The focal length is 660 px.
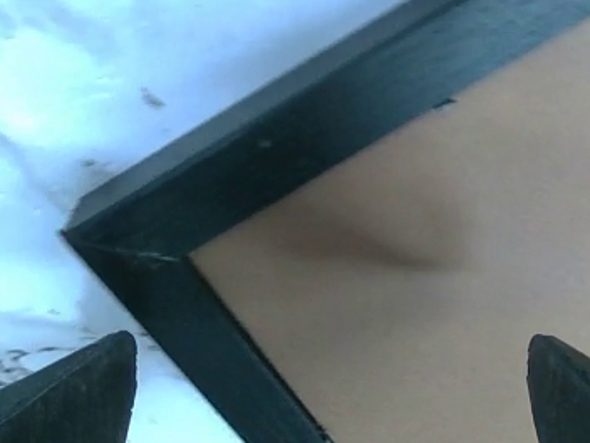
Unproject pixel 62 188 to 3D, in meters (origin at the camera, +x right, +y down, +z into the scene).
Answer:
(-0.057, -0.008, 0.170)

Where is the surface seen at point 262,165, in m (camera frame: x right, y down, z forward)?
(-0.007, -0.012, 0.149)

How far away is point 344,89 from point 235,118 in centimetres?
2.7

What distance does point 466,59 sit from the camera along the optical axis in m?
0.145

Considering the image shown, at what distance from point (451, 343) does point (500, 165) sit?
52 millimetres

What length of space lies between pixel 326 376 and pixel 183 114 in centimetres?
7.8

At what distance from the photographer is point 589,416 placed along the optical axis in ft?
0.338

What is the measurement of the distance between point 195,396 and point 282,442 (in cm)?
3.3

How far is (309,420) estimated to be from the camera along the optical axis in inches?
7.08

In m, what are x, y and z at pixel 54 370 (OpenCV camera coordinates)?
(-0.043, 0.027, 0.121)

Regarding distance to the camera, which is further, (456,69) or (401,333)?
(401,333)

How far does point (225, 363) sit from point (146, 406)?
4.4 centimetres

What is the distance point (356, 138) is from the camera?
149 mm

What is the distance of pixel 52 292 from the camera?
0.181 m

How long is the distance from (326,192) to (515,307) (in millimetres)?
65

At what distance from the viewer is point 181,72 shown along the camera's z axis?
6.38 inches

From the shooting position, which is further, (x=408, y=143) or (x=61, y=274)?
(x=61, y=274)

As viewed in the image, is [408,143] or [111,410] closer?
[111,410]

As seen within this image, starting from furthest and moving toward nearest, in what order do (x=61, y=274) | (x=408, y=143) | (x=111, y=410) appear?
(x=61, y=274), (x=408, y=143), (x=111, y=410)

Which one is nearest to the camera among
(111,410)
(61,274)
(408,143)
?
(111,410)

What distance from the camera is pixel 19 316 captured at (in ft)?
0.599

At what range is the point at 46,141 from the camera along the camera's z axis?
16.5cm

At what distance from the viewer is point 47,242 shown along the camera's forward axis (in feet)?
0.575
